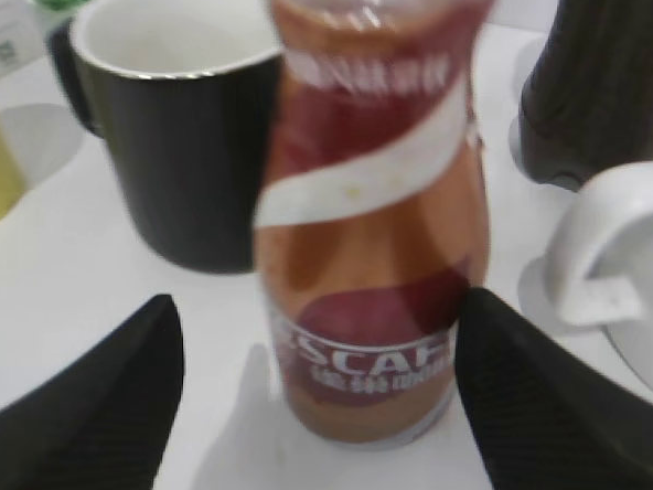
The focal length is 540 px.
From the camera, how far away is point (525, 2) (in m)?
0.317

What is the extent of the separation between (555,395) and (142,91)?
138mm

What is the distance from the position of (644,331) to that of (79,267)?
19.4 centimetres

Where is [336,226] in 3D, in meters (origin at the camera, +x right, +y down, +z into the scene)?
(0.002, -0.003, 0.090)

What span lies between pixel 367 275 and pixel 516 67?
0.230m

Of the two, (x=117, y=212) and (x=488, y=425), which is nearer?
(x=488, y=425)

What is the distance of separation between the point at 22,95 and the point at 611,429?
1.034 feet

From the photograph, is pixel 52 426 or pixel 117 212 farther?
pixel 117 212

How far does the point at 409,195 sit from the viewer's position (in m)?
0.085

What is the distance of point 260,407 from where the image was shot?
0.164 m

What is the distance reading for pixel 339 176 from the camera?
0.085 metres

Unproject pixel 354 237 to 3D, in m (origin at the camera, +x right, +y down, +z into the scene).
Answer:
(0.005, -0.001, 0.090)

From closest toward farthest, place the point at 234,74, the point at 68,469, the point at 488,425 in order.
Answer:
the point at 68,469 → the point at 488,425 → the point at 234,74

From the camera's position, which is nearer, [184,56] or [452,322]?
[452,322]

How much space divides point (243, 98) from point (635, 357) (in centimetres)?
14.3

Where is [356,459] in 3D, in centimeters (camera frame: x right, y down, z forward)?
(0.8, 5.9, 15.3)

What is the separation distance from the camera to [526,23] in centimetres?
31.8

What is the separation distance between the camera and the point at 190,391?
16.9cm

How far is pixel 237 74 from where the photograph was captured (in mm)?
158

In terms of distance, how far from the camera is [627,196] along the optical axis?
0.132 meters

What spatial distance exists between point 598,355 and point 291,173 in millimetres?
127

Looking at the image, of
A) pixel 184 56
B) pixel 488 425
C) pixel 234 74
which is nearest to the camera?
pixel 488 425

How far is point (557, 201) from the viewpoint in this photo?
21.5cm
